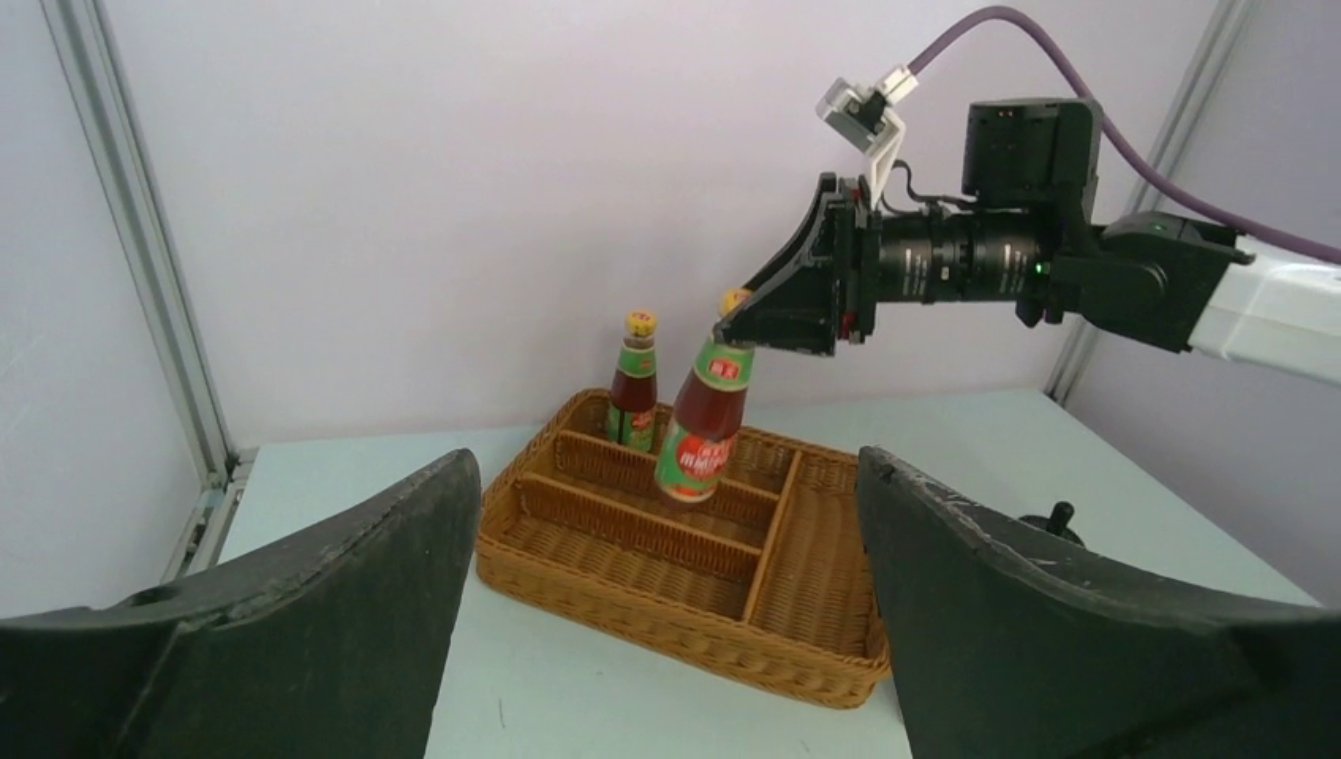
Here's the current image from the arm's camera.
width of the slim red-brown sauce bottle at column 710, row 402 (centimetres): 5.0
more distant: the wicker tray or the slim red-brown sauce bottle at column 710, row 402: wicker tray
